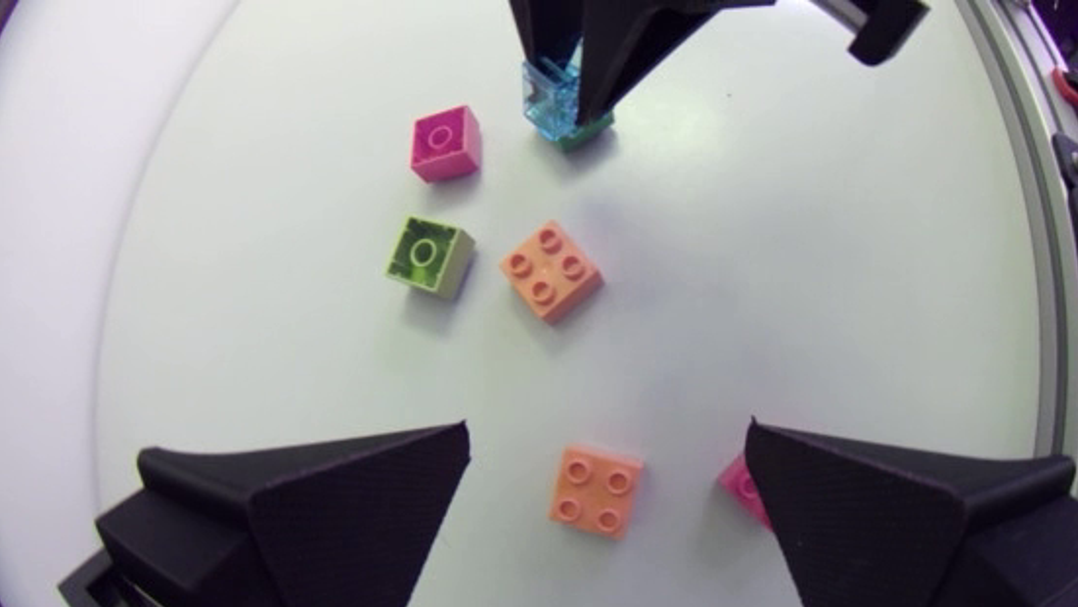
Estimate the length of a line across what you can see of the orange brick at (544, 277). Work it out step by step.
Real size ~ 3.1 cm
Edges: (521, 296), (580, 249)
Size in pixels = sqrt((580 - 521)**2 + (296 - 249)**2) = 75 px
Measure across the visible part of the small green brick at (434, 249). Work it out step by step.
Real size ~ 3.1 cm
Edges: (419, 289), (443, 226)
Size in pixels = sqrt((443 - 419)**2 + (289 - 226)**2) = 67 px
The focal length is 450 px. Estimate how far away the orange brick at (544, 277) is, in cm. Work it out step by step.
Distance = focal length * real size / size in pixels = 450 * 3.1 / 75 = 18.6 cm
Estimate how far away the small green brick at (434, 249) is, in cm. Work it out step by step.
Distance = focal length * real size / size in pixels = 450 * 3.1 / 67 = 20.8 cm
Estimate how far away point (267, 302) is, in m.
0.22
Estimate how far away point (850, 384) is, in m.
0.17
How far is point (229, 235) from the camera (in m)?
0.24
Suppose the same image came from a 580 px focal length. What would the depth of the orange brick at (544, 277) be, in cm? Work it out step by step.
Distance = focal length * real size / size in pixels = 580 * 3.1 / 75 = 24.0 cm
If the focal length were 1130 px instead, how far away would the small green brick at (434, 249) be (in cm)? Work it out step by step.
Distance = focal length * real size / size in pixels = 1130 * 3.1 / 67 = 52.3 cm
